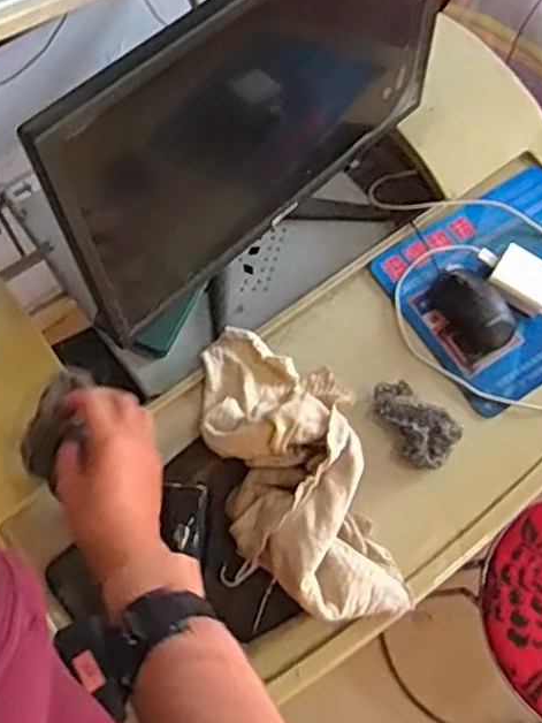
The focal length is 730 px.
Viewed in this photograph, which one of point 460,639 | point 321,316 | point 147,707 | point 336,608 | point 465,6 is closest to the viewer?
point 147,707

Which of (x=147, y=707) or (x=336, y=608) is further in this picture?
(x=336, y=608)

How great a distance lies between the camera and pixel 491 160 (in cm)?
85.3

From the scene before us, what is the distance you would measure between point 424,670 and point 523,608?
0.454 meters

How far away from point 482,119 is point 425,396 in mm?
349

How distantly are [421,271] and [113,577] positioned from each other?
18.12 inches

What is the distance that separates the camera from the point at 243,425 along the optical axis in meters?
0.689

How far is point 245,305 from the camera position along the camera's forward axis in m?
0.806

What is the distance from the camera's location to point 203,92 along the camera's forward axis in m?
0.901

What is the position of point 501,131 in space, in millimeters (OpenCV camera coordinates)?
(272, -271, 859)

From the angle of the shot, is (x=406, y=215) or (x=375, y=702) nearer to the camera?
(x=406, y=215)

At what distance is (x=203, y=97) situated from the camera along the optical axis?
90.2 cm

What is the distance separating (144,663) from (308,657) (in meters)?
0.239

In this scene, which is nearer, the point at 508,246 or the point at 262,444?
the point at 262,444

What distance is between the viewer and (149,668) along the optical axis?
0.476 m

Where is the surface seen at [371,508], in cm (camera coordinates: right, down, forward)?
(9.8, 14.3, 75.0)

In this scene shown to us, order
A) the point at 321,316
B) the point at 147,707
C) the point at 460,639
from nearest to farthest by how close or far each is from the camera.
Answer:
1. the point at 147,707
2. the point at 321,316
3. the point at 460,639

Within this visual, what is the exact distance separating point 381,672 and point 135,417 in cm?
82.4

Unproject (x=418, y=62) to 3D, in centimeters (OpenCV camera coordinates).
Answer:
(15.5, -31.3, 75.2)

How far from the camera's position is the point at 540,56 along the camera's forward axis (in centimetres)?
111.9

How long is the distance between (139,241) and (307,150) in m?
0.245

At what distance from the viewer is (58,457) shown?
60.4 centimetres

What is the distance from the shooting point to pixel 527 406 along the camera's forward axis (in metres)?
0.770
